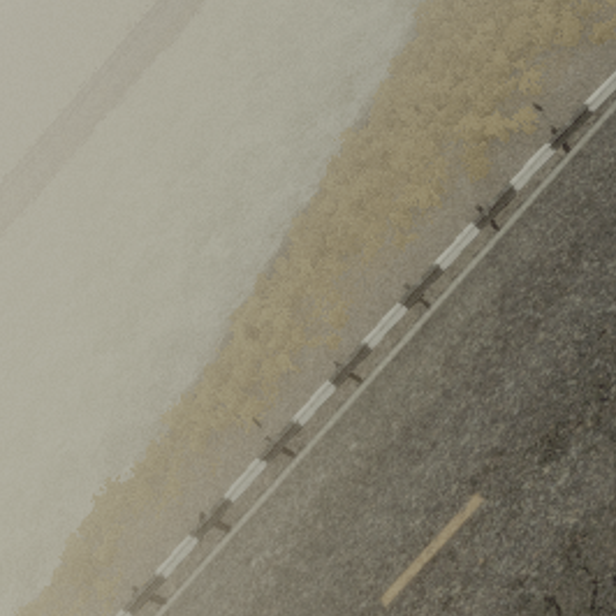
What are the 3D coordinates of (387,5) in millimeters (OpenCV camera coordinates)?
(2606, -10001, 23390)

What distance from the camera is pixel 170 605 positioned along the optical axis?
51.0ft

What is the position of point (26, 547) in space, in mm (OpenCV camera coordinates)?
(-8067, 6674, 21871)

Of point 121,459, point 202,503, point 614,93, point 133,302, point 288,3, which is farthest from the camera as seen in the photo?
point 288,3

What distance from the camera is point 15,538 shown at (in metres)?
22.7

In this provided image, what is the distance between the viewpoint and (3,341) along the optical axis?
32.7 meters

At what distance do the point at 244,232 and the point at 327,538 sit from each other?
11.1 m

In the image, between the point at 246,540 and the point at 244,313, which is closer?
the point at 246,540

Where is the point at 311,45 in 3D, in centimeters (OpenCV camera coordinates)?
(10, -964, 2598)

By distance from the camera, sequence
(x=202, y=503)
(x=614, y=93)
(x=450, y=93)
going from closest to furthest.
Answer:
(x=614, y=93)
(x=202, y=503)
(x=450, y=93)

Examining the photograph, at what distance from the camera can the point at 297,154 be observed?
2252cm

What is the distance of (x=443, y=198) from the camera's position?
1623cm

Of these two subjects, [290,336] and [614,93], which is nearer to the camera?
[614,93]

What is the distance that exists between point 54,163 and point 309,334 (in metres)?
27.7

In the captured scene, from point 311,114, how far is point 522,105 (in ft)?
28.9

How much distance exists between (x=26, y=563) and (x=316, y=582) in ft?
38.3

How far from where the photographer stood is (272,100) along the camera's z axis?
2586 cm

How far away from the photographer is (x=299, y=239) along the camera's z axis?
18.5m

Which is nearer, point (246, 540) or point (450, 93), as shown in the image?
point (246, 540)

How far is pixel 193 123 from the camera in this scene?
3004 centimetres

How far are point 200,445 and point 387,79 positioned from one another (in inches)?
429

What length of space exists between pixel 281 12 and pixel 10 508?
69.3 feet

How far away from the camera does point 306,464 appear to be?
48.7ft
